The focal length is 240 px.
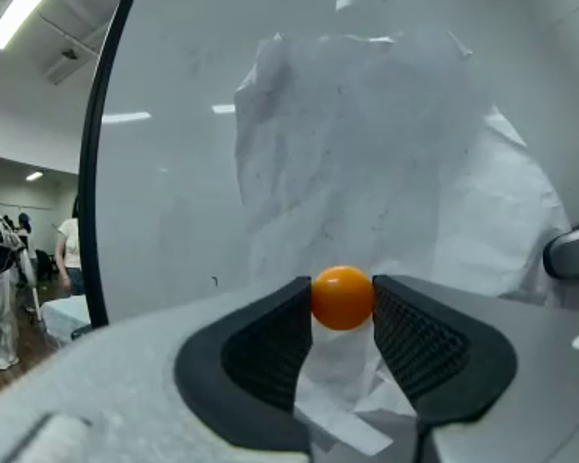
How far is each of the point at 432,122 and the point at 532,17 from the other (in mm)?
271

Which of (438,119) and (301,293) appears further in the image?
(438,119)

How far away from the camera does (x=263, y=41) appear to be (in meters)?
0.163

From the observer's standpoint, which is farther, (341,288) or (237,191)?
(237,191)

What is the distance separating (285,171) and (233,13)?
0.563 ft

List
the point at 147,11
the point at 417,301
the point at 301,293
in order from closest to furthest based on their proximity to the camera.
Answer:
the point at 417,301
the point at 301,293
the point at 147,11

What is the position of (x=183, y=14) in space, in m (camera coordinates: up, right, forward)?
(0.205, -0.122, 0.173)

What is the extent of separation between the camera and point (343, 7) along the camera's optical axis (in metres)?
0.152

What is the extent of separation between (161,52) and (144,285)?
0.672 ft

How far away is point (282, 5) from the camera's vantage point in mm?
159

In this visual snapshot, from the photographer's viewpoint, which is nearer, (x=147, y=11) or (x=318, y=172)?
(x=318, y=172)

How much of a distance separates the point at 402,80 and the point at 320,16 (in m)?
0.104

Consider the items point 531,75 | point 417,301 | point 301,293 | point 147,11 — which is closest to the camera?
point 417,301

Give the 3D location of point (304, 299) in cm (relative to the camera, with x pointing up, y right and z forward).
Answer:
(-2.9, 0.6, 10.4)

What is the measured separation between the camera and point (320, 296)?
11.0cm

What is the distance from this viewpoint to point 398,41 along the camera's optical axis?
5.53 inches

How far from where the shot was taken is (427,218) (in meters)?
0.146

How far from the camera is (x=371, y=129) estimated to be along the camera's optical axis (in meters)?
0.138

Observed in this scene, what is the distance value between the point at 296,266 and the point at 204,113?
0.137 m

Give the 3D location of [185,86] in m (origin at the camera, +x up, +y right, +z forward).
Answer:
(0.116, -0.095, 0.174)

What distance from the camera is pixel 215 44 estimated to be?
0.169m

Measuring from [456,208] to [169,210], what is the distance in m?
0.211

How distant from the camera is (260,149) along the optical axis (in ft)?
0.540
